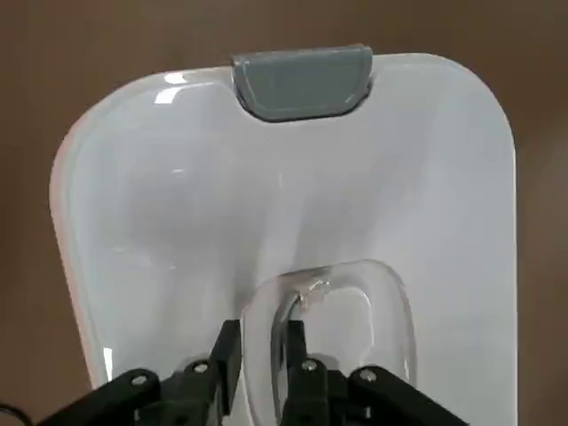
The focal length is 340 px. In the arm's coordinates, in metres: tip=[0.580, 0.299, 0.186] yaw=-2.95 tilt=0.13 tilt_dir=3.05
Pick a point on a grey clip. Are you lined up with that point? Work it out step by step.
Grey clip: at (302, 82)
Where the gripper would land: (264, 321)
Error right in the picture ≈ 0.019 m
Error up in the picture ≈ 0.113 m
Picture right, in the arm's axes = (cos(yaw), sin(yaw)) = (cos(-2.95), sin(-2.95)) = (-0.982, -0.190)
Picture up, in the arm's axes = (-sin(yaw), cos(yaw)) = (0.190, -0.982)
Move = error right × picture right + error up × picture up = 0.019 × (-0.982, -0.190) + 0.113 × (0.190, -0.982) = (0.003, -0.115) m
Target = tip + move = (0.580, 0.299) + (0.003, -0.115) = (0.583, 0.184) m
Length of the move = √(0.003² + (-0.115)²) = 0.115 m
Lined up (within 0.02 m)? 0.115 ≥ 0.02, so no
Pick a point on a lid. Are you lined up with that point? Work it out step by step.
Lid: at (293, 177)
Where the gripper would land: (264, 321)
Error right in the picture ≈ 0.015 m
Error up in the picture ≈ 0.070 m
Picture right, in the arm's axes = (cos(yaw), sin(yaw)) = (cos(-2.95), sin(-2.95)) = (-0.982, -0.190)
Picture up, in the arm's axes = (-sin(yaw), cos(yaw)) = (0.190, -0.982)
Move = error right × picture right + error up × picture up = 0.015 × (-0.982, -0.190) + 0.070 × (0.190, -0.982) = (-0.001, -0.072) m
Target = tip + move = (0.580, 0.299) + (-0.001, -0.072) = (0.579, 0.227) m
Length of the move = √((-0.001)² + (-0.072)²) = 0.072 m
Lined up (within 0.02 m)? 0.072 ≥ 0.02, so no
